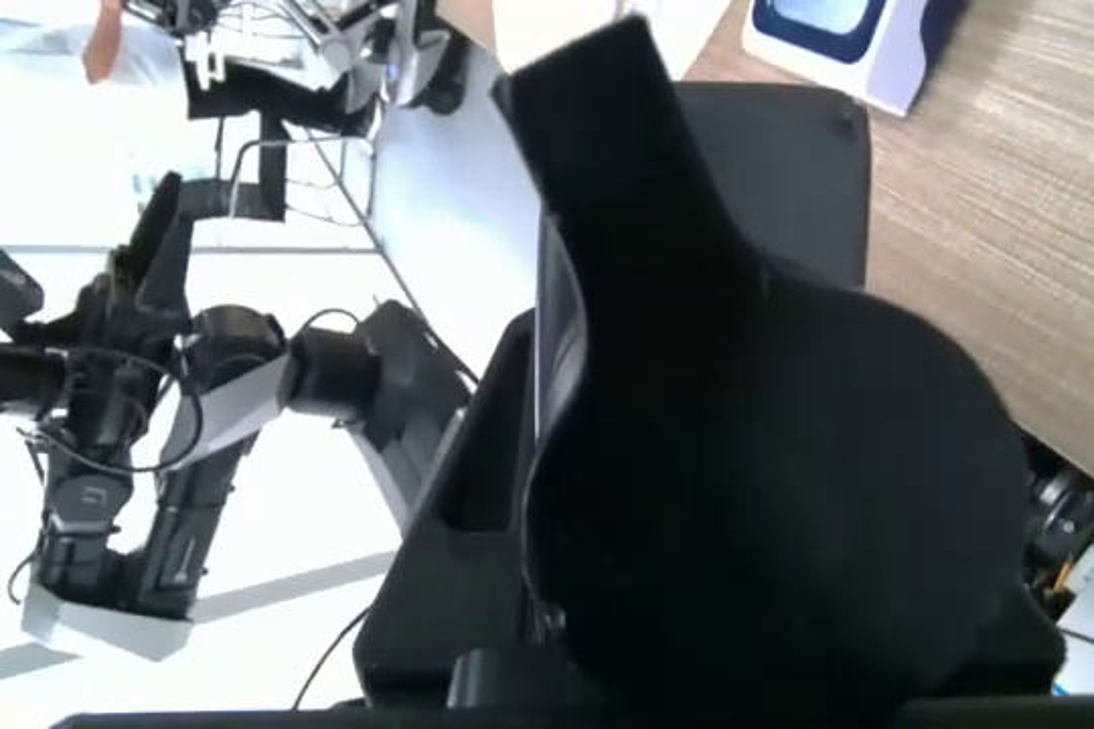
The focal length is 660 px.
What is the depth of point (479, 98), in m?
2.199
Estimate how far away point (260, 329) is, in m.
0.553
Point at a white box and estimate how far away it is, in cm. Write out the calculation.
Position in the image: (864, 47)
Edge pixels: (760, 57), (939, 57)
Apparent size = 939 − 760 = 179 px
True size ≈ 8.8 cm
Distance from the camera = focal length × true size / apparent size = 660 × 8.8 / 179 = 32.4 cm
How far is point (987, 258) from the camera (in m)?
0.319
